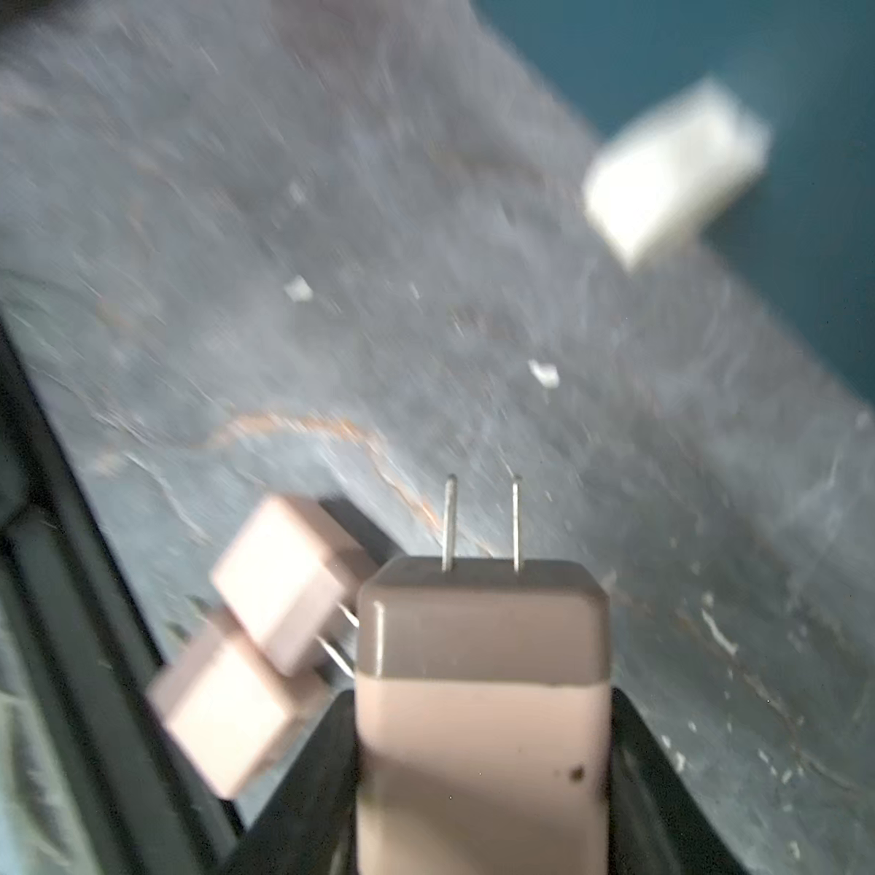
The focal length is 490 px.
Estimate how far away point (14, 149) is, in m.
0.291
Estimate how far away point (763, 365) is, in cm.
16.4
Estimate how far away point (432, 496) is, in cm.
18.6
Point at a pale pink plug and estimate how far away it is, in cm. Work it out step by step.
Location: (291, 569)
Endpoints: (241, 529), (344, 633)
Apparent size = sqrt((344 - 241)^2 + (633 - 529)^2) = 146 px
Real size: about 5.1 cm
Distance from the camera = focal length * real size / apparent size = 490 * 5.1 / 146 = 17.1 cm
